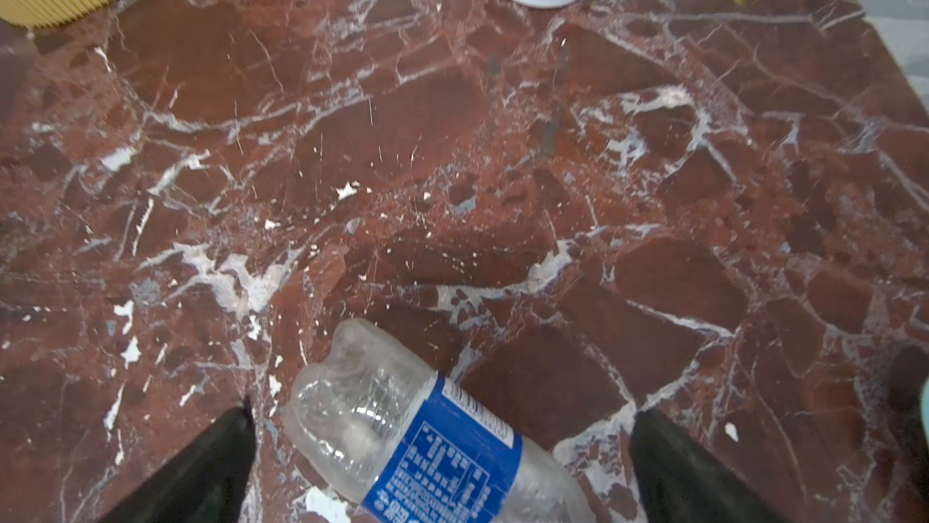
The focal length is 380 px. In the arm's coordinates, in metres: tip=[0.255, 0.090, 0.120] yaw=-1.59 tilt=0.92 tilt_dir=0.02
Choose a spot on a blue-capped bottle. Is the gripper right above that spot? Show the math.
Blue-capped bottle: pixel (407, 447)
Spot straight below the gripper: (440, 418)
Gap right in the picture ≈ -0.012 m
Gap up in the picture ≈ -0.008 m
Picture right, in the arm's axes = (cos(yaw), sin(yaw)) = (cos(-1.59), sin(-1.59)) = (-0.019, -1.000)
Picture up, in the arm's axes = (-sin(yaw), cos(yaw)) = (1.000, -0.019)
Move = gap right · picture right + gap up · picture up = -0.012 · (-0.019, -1.000) + (-0.008) · (1.000, -0.019) = (-0.008, 0.012) m
New position = tip + move = (0.255, 0.090) + (-0.008, 0.012) = (0.247, 0.102) m
Length of the move = √((-0.008)² + 0.012²) = 0.014 m
Lined up (within 0.02 m)? 0.014 < 0.02, so yes
